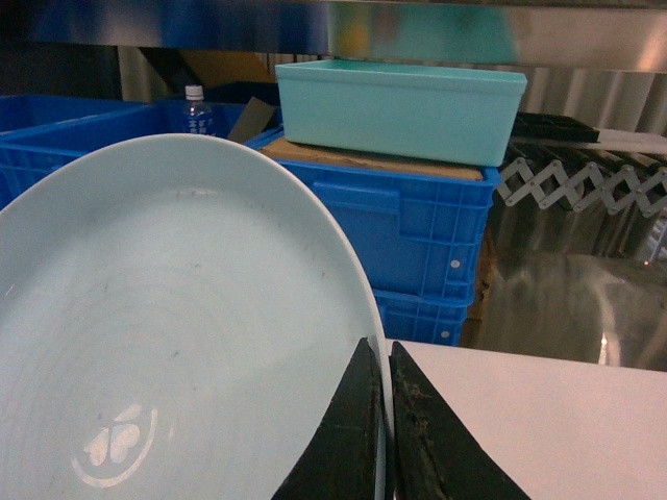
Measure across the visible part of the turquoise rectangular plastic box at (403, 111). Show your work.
Actual size ≈ 29.9 cm
Opposite edges: (282, 102), (512, 120)
Apparent size = √((512 − 282)² + (120 − 102)²) = 231 px
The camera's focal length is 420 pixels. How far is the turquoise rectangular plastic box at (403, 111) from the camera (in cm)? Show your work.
Depth = focal length × actual size / apparent size = 420 × 29.9 / 231 = 54.4 cm
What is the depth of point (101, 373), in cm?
13.3
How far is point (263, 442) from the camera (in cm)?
10.9
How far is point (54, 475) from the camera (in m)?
0.122
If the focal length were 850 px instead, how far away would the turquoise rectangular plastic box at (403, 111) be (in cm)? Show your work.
Depth = focal length × actual size / apparent size = 850 × 29.9 / 231 = 110.0 cm
